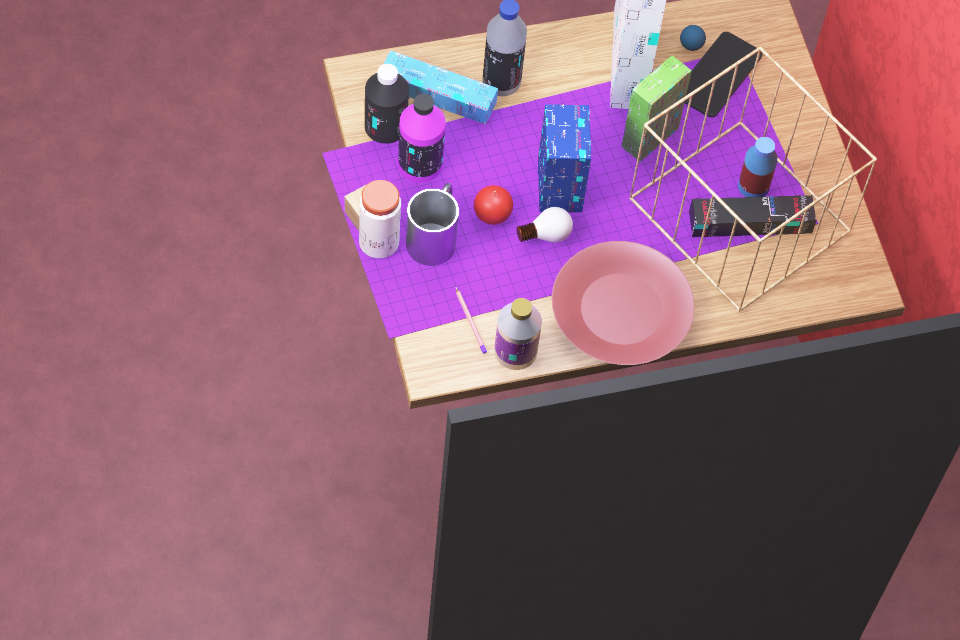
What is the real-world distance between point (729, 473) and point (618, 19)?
30.48 inches

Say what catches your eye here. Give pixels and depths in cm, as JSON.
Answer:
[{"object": "bottle", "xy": [421, 140], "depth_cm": 352.4}]

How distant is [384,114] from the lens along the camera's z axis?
3.587 m

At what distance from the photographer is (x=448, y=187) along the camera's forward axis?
3.524 meters

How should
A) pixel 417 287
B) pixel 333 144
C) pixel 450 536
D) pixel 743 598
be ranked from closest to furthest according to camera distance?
pixel 450 536 < pixel 417 287 < pixel 743 598 < pixel 333 144

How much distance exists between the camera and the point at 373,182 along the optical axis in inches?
136.15

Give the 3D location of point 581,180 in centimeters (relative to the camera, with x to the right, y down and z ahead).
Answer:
(15.3, -21.0, 353.3)

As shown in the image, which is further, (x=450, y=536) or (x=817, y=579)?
(x=817, y=579)

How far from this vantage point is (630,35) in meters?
3.545

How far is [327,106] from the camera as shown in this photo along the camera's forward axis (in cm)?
468.5

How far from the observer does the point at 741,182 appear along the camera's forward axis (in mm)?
3629

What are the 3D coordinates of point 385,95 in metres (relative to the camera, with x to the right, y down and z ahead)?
(-0.143, -0.341, 3.562)

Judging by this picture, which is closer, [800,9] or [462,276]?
[462,276]

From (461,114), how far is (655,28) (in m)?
0.353

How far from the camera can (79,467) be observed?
4265mm

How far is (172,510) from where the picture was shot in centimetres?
423.3

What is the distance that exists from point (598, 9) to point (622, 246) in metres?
1.383

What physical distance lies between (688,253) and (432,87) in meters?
0.479
